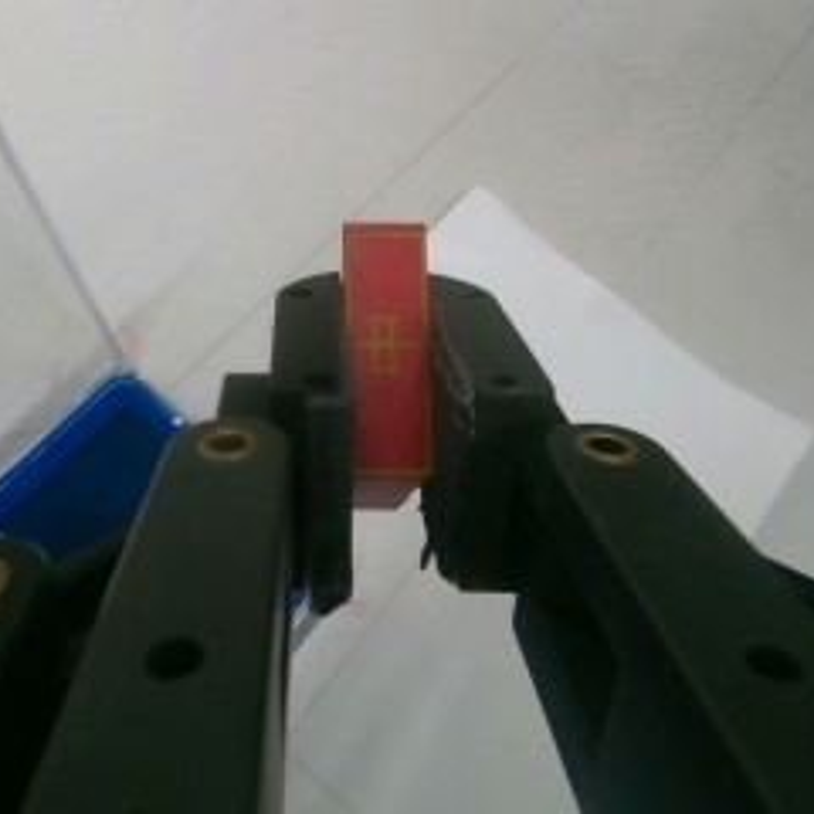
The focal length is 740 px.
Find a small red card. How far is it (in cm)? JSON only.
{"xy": [388, 347], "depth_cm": 10.4}
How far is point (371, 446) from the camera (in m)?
0.102
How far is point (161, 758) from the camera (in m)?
0.046
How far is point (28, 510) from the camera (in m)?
0.193
